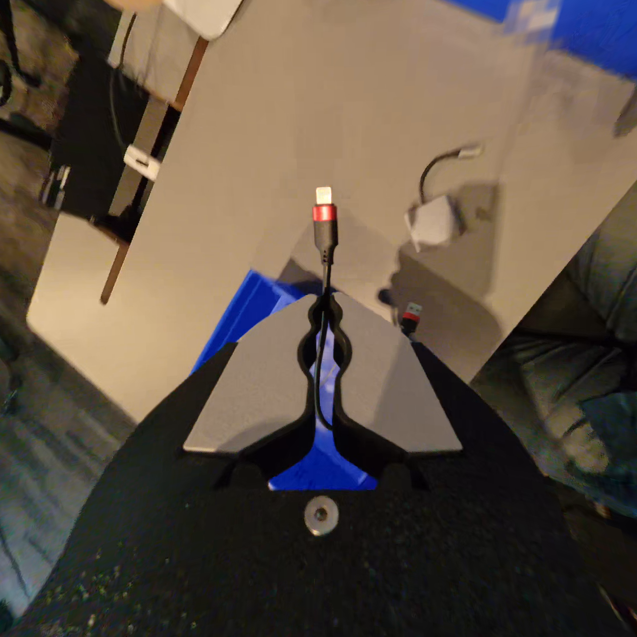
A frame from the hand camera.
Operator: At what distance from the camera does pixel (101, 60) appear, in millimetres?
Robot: 436
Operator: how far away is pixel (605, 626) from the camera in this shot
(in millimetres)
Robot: 40
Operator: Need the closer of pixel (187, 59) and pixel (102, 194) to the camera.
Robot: pixel (187, 59)
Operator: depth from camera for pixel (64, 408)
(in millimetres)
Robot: 1797
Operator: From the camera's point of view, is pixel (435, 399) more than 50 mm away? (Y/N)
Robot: Y
